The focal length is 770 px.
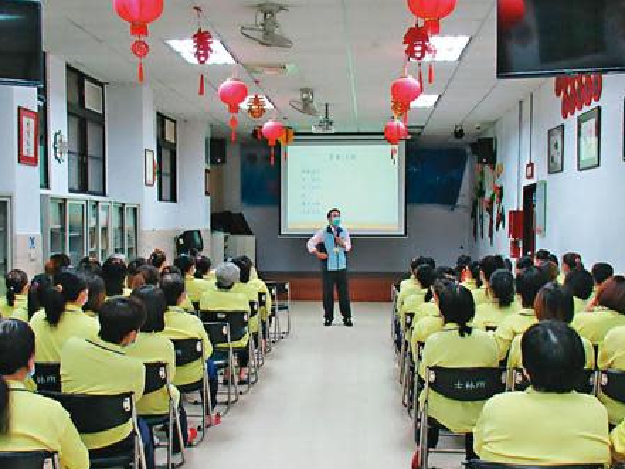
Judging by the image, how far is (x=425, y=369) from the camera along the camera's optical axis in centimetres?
388

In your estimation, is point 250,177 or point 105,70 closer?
point 105,70

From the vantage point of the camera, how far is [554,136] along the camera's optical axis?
928cm

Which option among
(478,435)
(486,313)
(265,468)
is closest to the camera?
(478,435)

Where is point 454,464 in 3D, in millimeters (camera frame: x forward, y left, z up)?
(4425, -833, -1352)

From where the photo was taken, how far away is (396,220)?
1352 centimetres

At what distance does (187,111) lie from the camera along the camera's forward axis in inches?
509

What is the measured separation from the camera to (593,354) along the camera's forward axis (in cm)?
416

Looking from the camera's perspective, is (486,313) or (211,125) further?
(211,125)

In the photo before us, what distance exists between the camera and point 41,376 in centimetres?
389

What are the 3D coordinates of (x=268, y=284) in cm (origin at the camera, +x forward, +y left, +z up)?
(985, 57, -65)

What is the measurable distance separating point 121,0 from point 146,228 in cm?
747

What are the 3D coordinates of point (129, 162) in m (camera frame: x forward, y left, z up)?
(10.95, 2.59, 1.01)

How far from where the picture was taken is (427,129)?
48.5ft

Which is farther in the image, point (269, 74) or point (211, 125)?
point (211, 125)

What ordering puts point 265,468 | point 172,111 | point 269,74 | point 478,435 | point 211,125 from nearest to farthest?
point 478,435 → point 265,468 → point 269,74 → point 172,111 → point 211,125

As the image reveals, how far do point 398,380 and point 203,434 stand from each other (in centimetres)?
238

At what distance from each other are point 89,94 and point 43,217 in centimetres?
271

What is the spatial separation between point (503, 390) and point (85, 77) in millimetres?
7870

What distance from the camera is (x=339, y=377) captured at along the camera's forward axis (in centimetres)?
687

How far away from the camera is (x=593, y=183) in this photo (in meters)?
7.69

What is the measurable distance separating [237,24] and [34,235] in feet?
9.79

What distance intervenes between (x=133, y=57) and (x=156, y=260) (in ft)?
8.95
